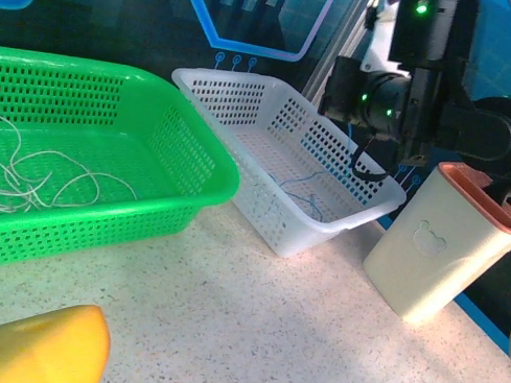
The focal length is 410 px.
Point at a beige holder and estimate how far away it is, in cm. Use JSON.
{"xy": [451, 231], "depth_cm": 52.1}
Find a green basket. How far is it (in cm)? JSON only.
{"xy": [112, 116], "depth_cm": 57.0}
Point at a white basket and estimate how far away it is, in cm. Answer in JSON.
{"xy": [282, 144], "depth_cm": 78.0}
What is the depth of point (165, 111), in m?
0.573
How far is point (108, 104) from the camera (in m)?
0.559
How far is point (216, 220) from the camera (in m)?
0.557
